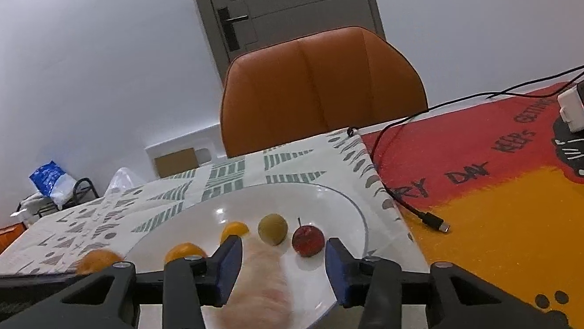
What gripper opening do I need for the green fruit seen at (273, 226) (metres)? Around 0.025 m, I'd say.
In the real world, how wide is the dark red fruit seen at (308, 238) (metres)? My estimate is 0.025 m.
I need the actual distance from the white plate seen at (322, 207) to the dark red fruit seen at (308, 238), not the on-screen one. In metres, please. ~0.033 m
